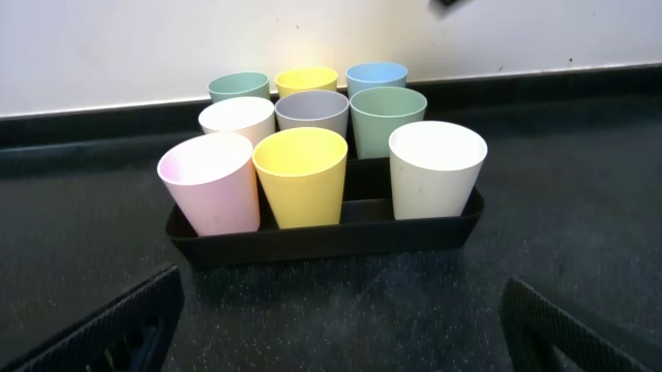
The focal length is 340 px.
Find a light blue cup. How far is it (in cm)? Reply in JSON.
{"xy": [378, 73], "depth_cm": 43.8}
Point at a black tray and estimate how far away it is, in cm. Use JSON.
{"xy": [368, 234], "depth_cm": 26.9}
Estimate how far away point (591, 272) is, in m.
0.26
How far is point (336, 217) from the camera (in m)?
0.28
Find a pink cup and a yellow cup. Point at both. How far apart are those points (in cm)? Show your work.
Pink cup: pixel (205, 169), depth ≈ 29.8 cm
Yellow cup: pixel (300, 155), depth ≈ 30.2 cm
Difference across the image ≈ 8.6 cm
Depth difference = 30.2 − 29.8 = 0.4 cm
Straight-line distance = √(difference across the image² + depth difference²) = √(8.6² + 0.4²) = 8.6 cm
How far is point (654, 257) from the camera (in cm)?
26.7
